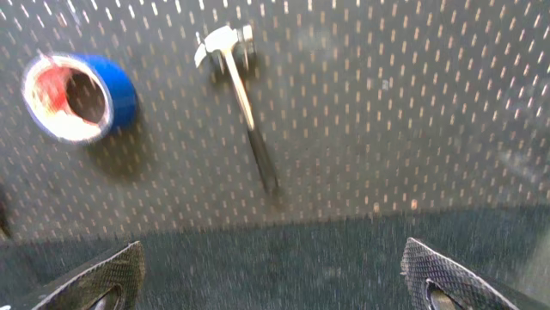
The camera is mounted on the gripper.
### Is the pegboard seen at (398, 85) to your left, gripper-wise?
No.

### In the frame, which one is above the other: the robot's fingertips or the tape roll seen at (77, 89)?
The tape roll seen at (77, 89).

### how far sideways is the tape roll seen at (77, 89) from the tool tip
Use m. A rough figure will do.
Left: 0.24 m.

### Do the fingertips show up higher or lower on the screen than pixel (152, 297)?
Higher.

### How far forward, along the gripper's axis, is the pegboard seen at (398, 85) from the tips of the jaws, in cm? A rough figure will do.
About 25 cm.

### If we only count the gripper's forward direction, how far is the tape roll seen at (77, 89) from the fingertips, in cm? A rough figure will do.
About 25 cm.

